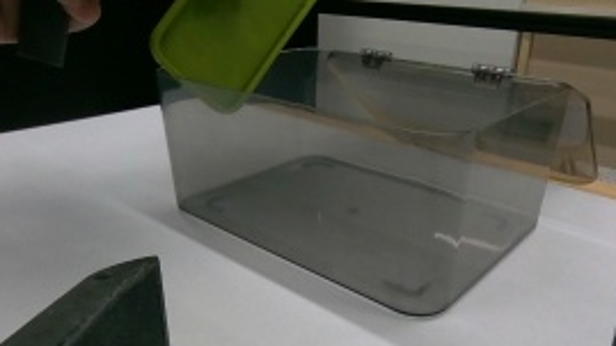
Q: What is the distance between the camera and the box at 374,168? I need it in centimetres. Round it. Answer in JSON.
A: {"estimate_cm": 24}
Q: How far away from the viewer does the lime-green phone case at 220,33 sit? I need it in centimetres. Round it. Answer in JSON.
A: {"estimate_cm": 35}
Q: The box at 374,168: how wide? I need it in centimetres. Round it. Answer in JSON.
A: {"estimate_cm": 25}
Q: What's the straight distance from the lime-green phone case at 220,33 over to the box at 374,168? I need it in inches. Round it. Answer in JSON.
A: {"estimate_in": 7}
